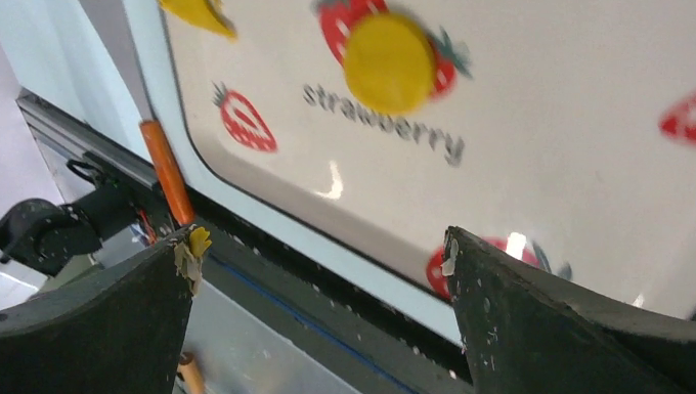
In this image, the depth of the dumpling wrapper located at (388, 62) is roughly 22.8 cm.
The z-distance from the camera to point (162, 243) is 12.3 cm.
The camera sees the yellow crumb located at (196, 241) at a depth of 14.3 cm.
From where the picture was taken, the tray located at (560, 40) is about 18.1 cm away.
